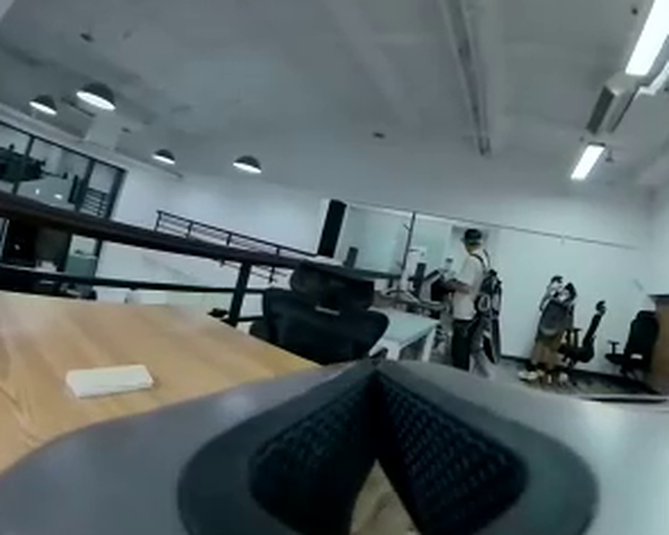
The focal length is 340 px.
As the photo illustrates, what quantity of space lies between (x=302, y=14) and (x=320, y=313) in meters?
3.259

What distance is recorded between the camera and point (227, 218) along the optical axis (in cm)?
647.3

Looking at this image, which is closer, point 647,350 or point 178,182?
point 647,350

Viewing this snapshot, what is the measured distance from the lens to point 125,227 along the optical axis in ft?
4.207

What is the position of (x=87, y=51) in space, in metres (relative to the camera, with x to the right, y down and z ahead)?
(-4.037, -3.162, 4.144)

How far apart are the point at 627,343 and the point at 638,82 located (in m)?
4.247

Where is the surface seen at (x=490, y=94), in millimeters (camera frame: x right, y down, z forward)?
(1831, -1992, 3395)

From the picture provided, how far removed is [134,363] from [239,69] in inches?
185.33

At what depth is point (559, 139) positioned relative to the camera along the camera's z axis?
13.688 ft

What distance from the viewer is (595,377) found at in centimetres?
454.5

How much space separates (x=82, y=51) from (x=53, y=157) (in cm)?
211.3

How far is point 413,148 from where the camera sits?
5.474m

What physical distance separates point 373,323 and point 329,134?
5.262m

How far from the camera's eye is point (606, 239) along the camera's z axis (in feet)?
14.734

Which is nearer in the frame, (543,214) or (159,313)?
(159,313)

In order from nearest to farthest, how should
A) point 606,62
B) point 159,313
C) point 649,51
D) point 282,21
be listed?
point 159,313 < point 649,51 < point 606,62 < point 282,21

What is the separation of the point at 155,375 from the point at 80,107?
22.491 ft

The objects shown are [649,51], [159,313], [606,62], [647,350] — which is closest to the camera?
[159,313]

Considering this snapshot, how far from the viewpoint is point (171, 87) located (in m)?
5.065

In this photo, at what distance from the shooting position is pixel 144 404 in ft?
2.054

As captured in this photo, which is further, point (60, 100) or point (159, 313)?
point (60, 100)

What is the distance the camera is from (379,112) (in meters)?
4.831

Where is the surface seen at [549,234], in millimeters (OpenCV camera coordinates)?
(3407, -411, 4824)
